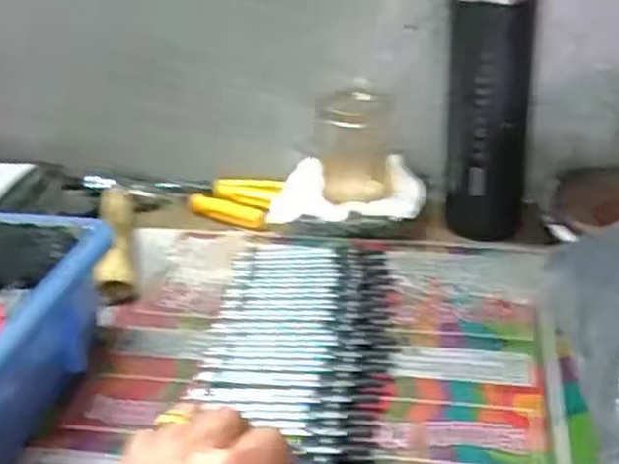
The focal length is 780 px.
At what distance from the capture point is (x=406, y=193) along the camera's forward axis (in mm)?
636

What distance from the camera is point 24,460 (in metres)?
0.425

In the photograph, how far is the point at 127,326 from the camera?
1.761 feet

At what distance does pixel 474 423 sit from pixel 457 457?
25 millimetres

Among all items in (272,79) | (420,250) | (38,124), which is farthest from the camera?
(38,124)

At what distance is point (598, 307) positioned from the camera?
15.37 inches

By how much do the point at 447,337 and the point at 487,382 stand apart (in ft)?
0.163

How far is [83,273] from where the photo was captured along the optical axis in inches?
18.12

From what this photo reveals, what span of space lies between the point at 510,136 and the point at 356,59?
13.9cm

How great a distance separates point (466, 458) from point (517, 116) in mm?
267

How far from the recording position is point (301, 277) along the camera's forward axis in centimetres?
55.4

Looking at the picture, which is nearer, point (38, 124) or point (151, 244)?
point (151, 244)

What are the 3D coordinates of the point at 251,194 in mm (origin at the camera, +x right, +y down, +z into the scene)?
(-50, -32, 677)

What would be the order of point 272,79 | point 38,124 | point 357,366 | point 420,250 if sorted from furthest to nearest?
point 38,124 → point 272,79 → point 420,250 → point 357,366

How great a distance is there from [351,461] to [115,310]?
22.3 cm

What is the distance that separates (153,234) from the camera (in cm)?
63.0

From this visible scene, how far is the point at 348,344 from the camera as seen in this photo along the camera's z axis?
1.612ft

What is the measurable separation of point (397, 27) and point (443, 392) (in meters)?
0.295

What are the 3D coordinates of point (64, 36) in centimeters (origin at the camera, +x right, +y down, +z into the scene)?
(-23.6, -18.9, 75.9)

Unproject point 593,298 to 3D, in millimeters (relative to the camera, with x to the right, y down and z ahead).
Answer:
(149, 35, 401)

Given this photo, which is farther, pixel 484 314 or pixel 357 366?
pixel 484 314

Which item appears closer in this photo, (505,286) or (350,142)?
(505,286)

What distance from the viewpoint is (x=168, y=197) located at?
0.669 m
